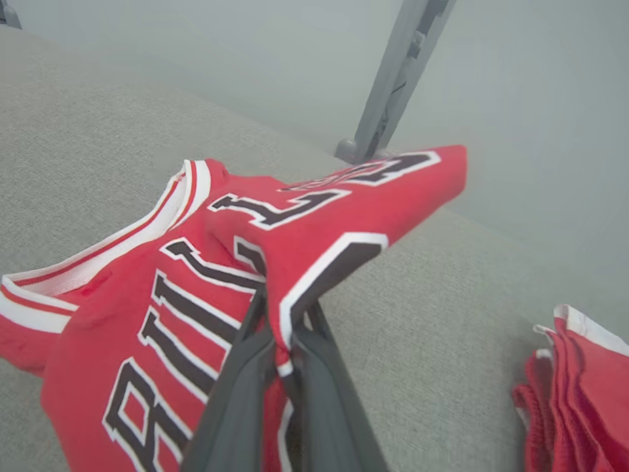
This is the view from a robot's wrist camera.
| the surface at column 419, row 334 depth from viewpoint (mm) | 246 |
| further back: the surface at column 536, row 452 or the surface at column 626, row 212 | surface at column 626, row 212 |
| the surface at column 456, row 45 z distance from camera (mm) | 515 |
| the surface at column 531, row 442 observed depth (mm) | 200 |
